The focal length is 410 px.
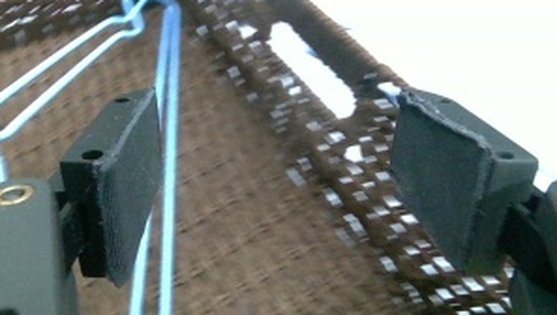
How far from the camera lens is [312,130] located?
26.1 cm

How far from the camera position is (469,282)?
8.27 inches

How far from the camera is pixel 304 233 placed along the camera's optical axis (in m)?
0.266

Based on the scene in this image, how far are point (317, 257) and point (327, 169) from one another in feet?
0.184

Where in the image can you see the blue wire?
(167, 117)

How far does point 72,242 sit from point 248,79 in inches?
9.38

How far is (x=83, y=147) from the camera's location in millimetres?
79

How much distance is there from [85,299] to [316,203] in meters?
0.153

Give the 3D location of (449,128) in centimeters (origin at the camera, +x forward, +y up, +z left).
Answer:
(9.3, 0.7, -3.8)

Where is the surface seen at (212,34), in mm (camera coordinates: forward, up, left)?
(321, 98, 53)

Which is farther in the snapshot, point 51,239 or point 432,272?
point 432,272

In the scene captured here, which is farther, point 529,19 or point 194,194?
point 529,19

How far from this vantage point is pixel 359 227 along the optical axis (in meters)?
0.265

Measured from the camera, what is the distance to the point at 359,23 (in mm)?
412

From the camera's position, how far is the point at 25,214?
67 millimetres

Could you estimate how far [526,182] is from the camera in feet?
0.267

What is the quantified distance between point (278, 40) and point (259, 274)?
0.150 m

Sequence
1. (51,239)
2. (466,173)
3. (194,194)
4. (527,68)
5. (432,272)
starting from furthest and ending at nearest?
(527,68)
(194,194)
(432,272)
(466,173)
(51,239)
